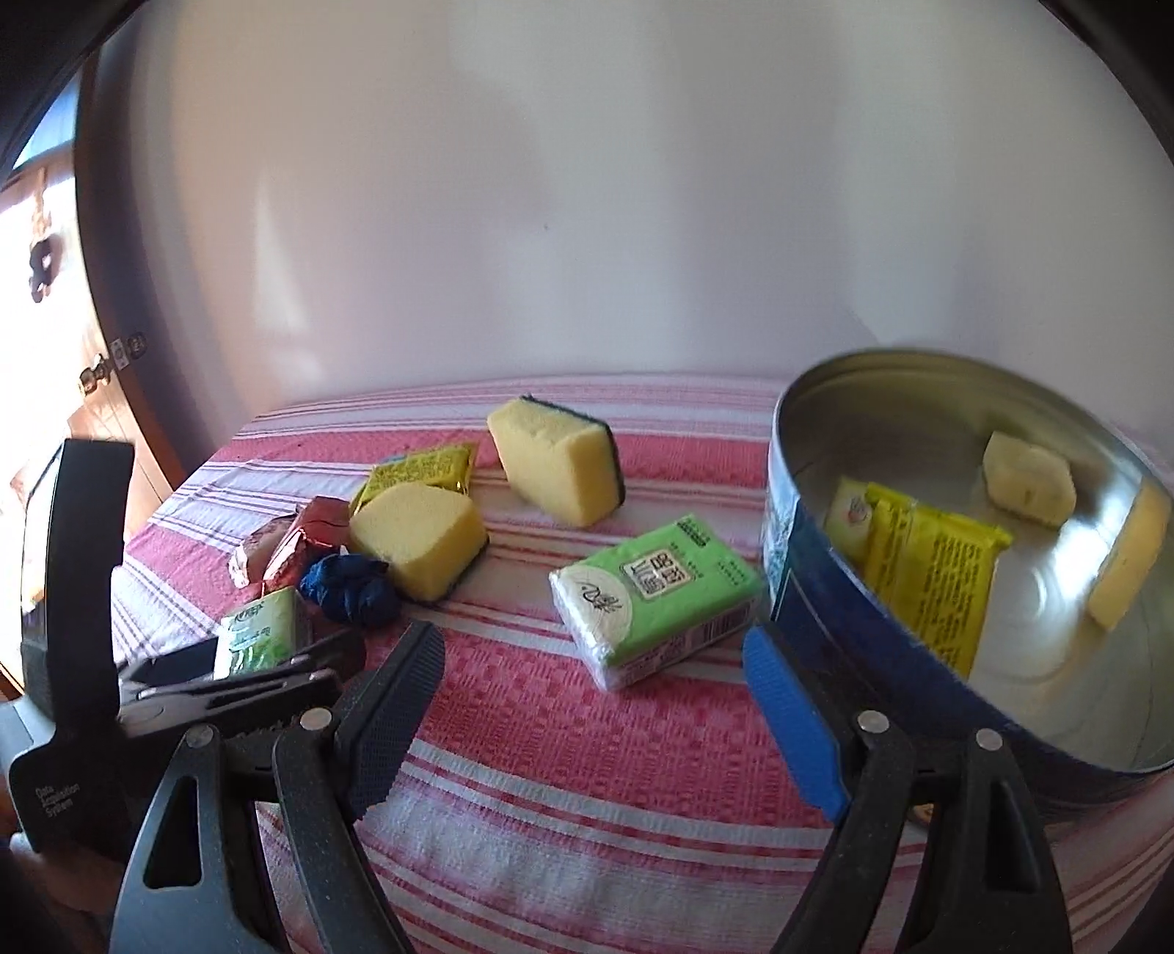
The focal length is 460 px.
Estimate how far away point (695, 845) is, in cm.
10.4
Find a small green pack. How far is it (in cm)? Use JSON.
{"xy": [654, 597], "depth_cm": 14.4}
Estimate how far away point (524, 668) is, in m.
0.17
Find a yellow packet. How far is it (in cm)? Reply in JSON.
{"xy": [446, 465], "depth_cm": 25.1}
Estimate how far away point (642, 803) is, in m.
0.12
